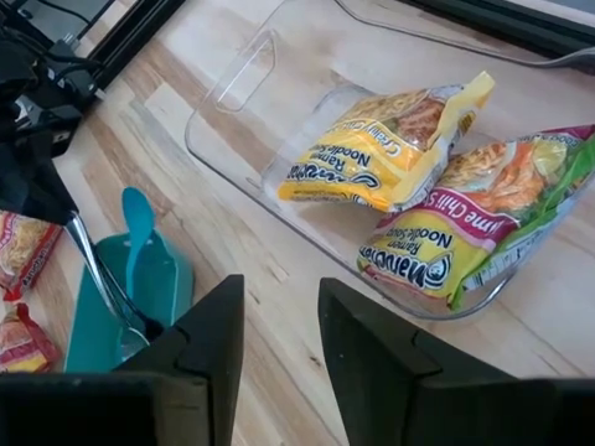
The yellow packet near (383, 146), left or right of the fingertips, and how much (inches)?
It comes to 3.2 inches right.
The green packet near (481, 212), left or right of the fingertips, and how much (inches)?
It comes to 4.6 inches right.
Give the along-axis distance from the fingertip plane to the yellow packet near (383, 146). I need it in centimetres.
Around 17.5 centimetres forward.
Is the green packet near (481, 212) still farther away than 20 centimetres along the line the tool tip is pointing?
No
